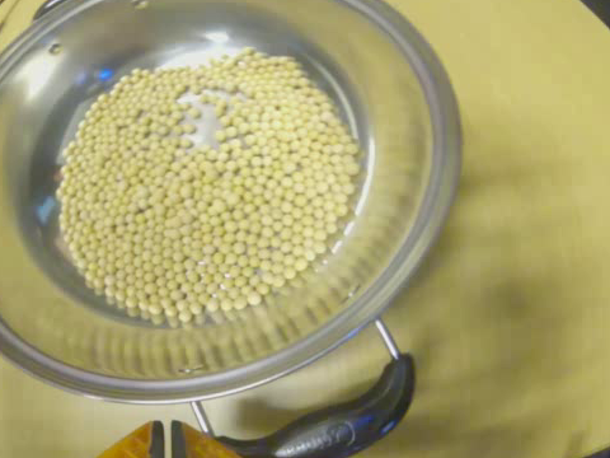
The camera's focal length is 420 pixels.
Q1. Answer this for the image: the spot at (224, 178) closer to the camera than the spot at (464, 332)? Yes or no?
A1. no

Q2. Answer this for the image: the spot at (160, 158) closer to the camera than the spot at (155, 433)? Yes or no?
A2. no

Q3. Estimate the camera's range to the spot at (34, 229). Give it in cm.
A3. That's 21.7 cm.

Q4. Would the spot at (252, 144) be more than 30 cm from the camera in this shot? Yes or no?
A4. no

